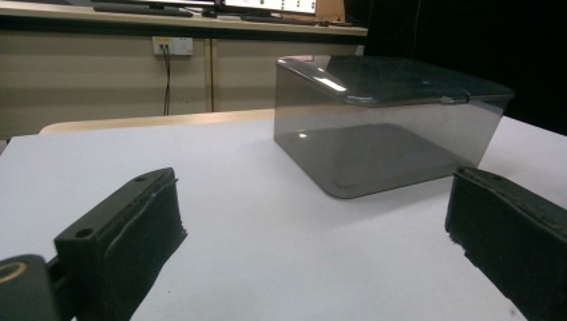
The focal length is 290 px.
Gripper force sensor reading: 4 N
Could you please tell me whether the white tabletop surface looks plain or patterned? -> Plain, with no pattern
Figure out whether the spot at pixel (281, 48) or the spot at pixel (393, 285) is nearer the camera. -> the spot at pixel (393, 285)
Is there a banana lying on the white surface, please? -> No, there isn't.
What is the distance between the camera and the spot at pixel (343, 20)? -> 206.6cm
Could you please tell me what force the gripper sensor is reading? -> The gripper force sensor is reading 4 N.
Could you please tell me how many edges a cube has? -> Twelve edges
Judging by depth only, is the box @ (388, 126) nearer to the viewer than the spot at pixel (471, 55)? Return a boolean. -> true
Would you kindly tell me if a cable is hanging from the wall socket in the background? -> Yes, a dark cable is hanging down from the wall socket.
